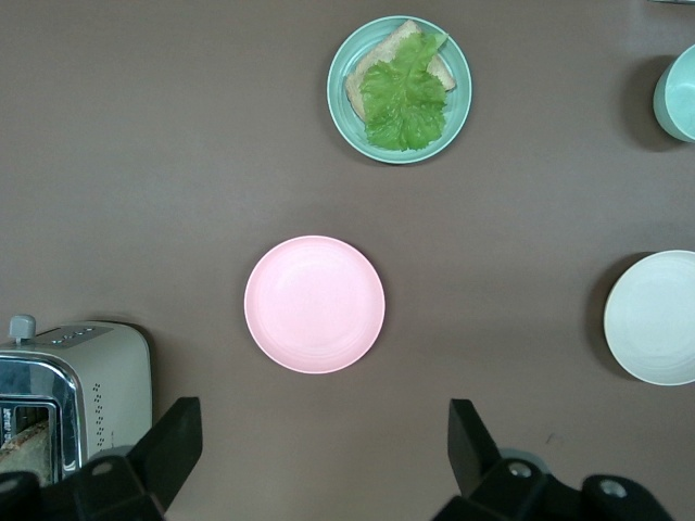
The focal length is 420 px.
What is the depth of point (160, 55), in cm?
58.9
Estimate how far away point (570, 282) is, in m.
0.618
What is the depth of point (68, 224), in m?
0.607
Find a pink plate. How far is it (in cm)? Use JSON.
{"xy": [314, 303], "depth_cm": 61.7}
